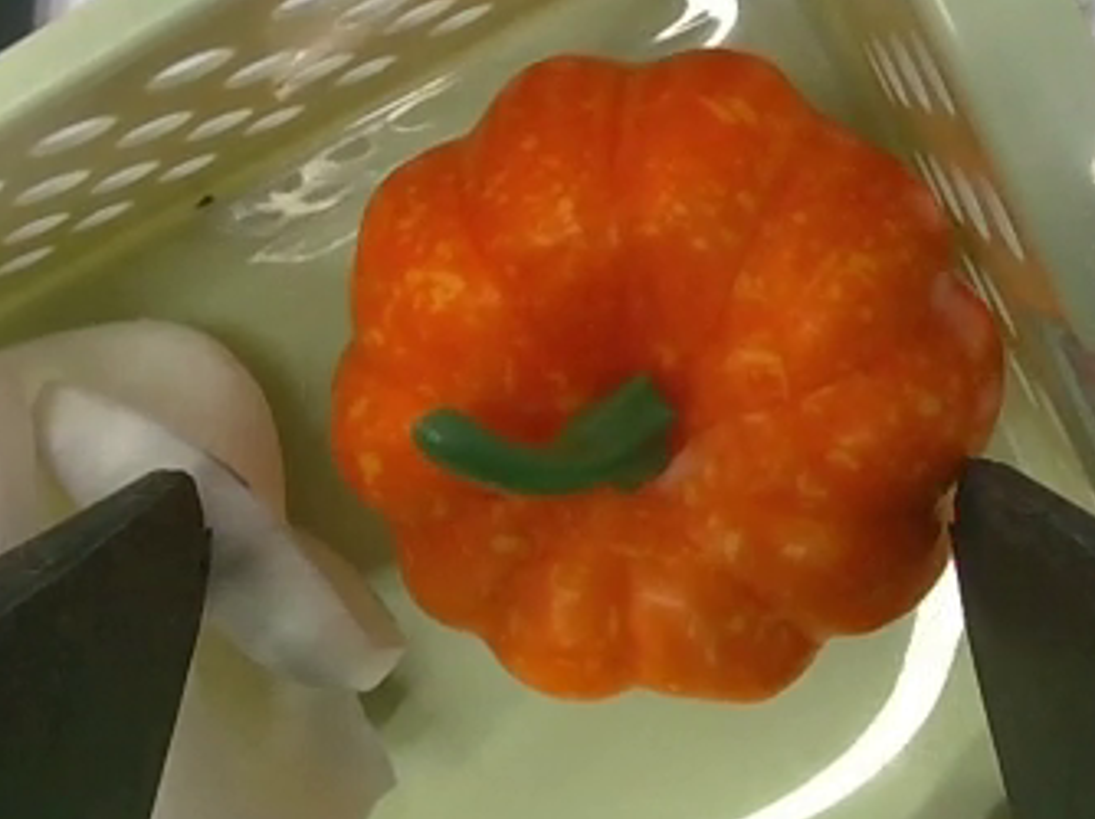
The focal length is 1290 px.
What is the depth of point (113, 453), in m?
0.162
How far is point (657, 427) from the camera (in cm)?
14.6
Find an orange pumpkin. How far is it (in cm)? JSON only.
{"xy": [667, 381], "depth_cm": 14.6}
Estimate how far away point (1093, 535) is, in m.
0.115
